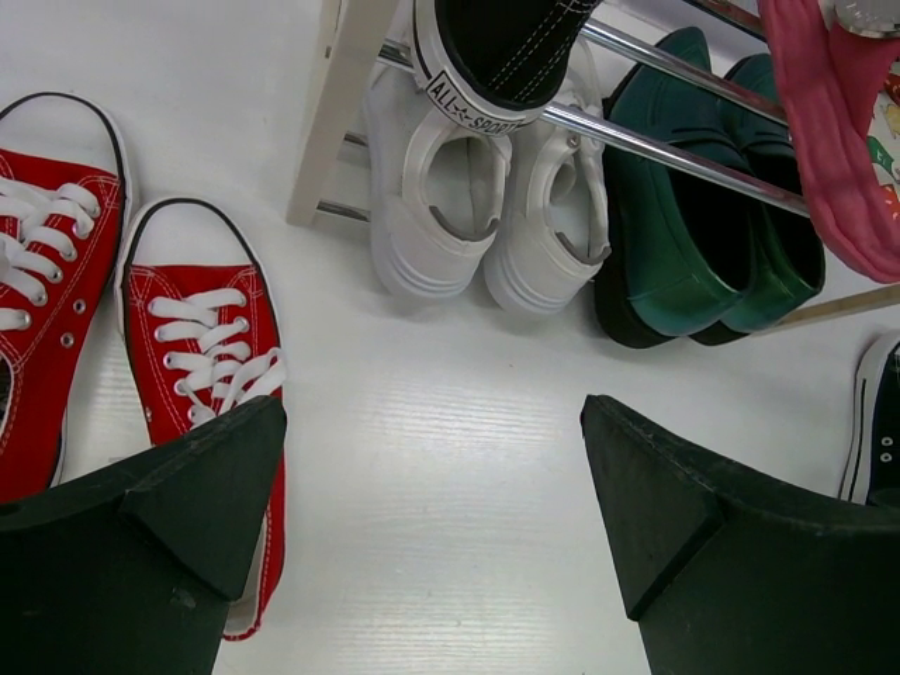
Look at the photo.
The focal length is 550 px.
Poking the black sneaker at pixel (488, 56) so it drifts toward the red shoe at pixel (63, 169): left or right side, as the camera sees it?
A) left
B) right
B)

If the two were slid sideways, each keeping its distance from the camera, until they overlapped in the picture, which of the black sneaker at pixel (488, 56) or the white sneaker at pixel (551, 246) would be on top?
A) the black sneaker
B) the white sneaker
A)

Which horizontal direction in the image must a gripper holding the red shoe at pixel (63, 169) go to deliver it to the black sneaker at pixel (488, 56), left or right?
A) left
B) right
B)

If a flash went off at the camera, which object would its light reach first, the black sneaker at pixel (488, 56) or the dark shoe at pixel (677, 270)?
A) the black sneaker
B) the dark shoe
A)

